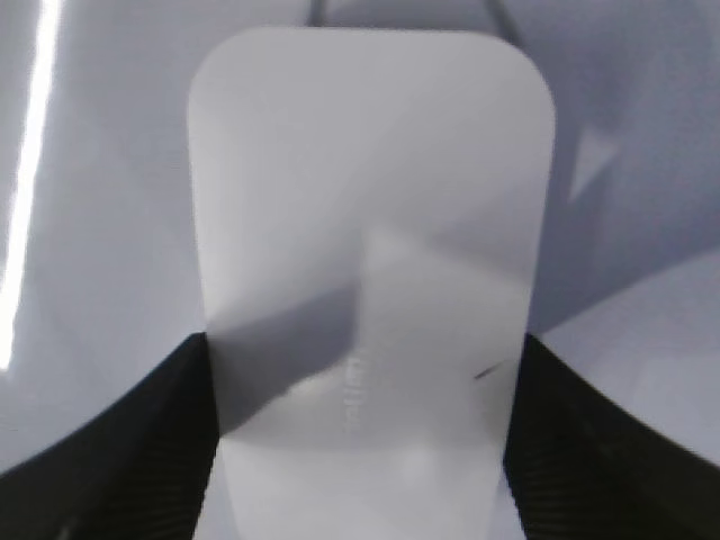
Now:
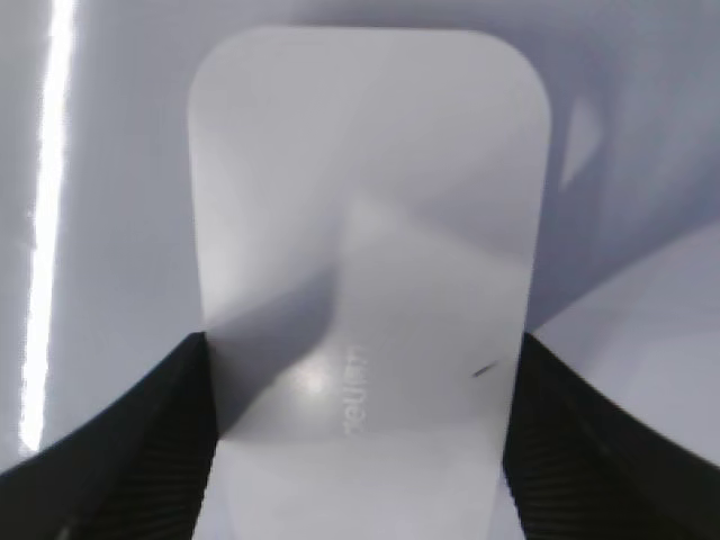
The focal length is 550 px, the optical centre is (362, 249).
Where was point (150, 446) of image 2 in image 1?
on the gripper
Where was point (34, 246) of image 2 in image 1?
out of view
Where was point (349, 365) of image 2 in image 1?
moved
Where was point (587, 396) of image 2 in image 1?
on the gripper
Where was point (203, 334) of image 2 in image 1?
on the gripper
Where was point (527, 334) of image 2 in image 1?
on the gripper
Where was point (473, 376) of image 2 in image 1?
moved
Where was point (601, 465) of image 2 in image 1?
on the gripper
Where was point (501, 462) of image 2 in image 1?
on the gripper
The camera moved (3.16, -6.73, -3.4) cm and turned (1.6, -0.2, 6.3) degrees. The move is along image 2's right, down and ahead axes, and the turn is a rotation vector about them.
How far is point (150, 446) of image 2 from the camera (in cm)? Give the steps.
In image 1: it moves with the camera, so can't triangulate
Estimated depth: about 7.9 cm
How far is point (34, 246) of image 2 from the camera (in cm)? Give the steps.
In image 1: out of view, so can't triangulate
Estimated depth: about 13.8 cm
